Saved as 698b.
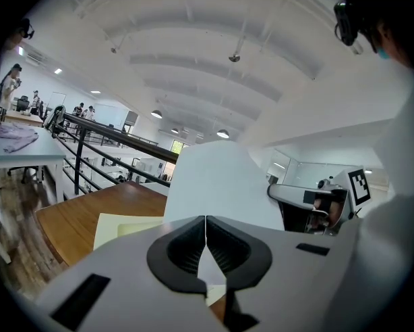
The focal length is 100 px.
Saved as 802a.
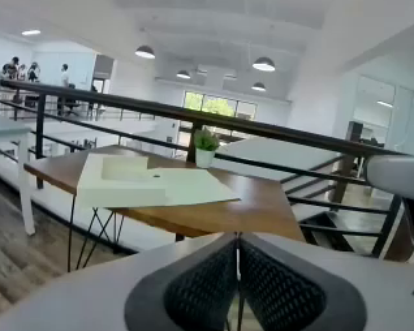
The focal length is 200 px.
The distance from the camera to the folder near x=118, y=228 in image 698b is 195 mm.
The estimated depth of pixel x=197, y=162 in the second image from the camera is 1028 mm.
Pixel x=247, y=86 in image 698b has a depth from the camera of 2513 mm.
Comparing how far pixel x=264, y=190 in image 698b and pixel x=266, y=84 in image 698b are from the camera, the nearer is pixel x=264, y=190 in image 698b.
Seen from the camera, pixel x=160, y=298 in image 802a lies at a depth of 58 mm.
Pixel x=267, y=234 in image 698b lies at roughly 61 mm from the camera.
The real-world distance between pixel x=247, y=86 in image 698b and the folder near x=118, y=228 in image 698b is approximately 3756 mm.
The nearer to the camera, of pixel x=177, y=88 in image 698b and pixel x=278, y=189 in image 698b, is pixel x=278, y=189 in image 698b.
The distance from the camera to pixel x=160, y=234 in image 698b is 61 mm.
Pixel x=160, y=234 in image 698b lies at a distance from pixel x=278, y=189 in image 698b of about 168 mm.
